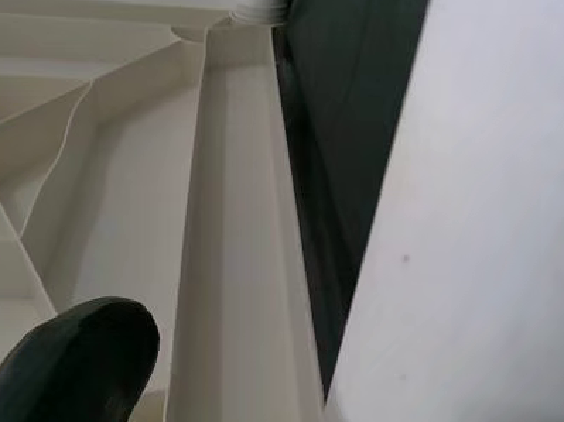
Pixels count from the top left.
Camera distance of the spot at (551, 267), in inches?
3.0

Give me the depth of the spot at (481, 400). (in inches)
2.5

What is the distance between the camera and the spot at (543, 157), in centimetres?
7.6

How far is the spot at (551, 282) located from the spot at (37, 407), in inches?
2.6

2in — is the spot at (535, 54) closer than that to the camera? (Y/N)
N

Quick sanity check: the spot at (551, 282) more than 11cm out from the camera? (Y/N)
N

